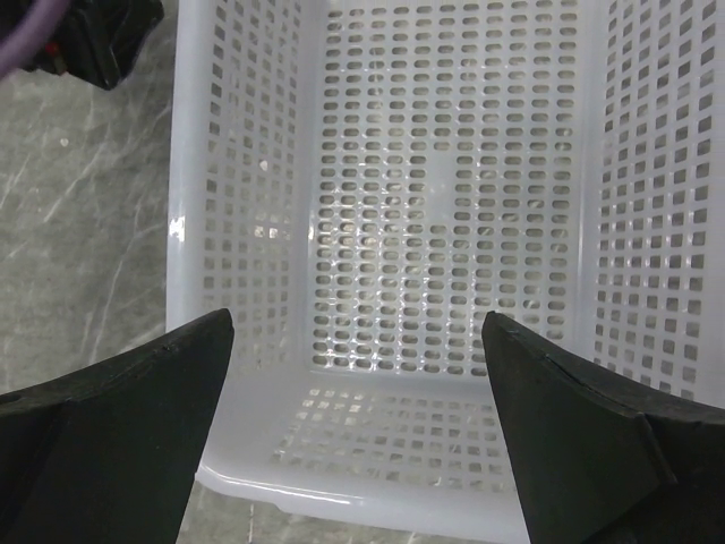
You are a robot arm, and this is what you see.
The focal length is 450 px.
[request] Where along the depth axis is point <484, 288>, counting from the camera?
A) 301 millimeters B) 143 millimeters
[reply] A)
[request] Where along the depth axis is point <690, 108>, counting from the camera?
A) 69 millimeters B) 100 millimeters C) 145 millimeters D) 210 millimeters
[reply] D)
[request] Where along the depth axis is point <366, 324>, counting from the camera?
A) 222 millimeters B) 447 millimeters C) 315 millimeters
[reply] C)
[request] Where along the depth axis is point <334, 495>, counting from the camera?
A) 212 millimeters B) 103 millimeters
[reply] A)
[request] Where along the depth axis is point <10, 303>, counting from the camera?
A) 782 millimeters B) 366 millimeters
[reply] B)
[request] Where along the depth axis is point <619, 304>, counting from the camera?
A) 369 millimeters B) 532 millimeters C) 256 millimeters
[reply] C)
